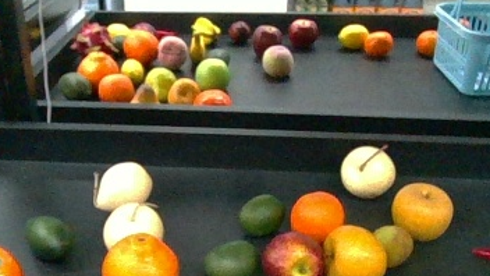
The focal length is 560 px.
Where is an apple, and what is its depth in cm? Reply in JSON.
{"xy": [291, 257], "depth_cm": 71.3}
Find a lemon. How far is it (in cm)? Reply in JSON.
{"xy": [352, 34], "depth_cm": 160.6}
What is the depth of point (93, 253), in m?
0.812
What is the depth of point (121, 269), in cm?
67.4
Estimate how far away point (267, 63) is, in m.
1.415
